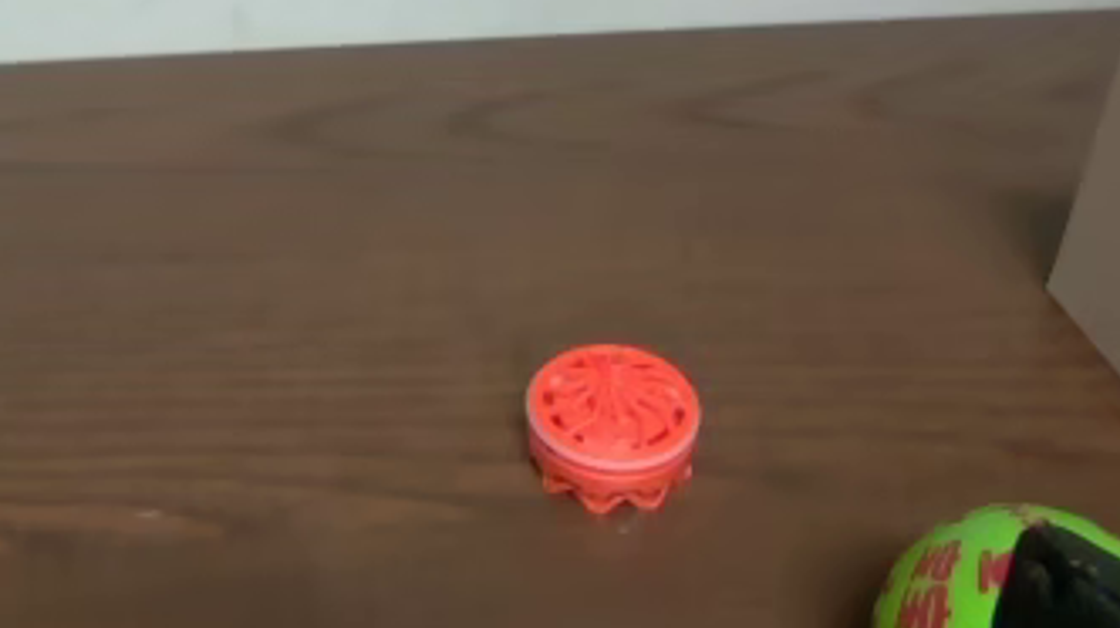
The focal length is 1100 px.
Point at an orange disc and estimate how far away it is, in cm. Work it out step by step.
Position in the image: (608, 400)
Edge pixels: (531, 428), (696, 428)
Size in the image = 696 - 531 = 165 px
Real size: about 4.9 cm
Distance from the camera = focal length * real size / size in the image = 1100 * 4.9 / 165 = 32.7 cm
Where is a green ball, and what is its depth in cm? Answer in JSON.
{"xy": [939, 595], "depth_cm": 23.2}
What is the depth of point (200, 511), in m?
0.328
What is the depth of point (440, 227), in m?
0.459
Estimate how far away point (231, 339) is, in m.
0.398
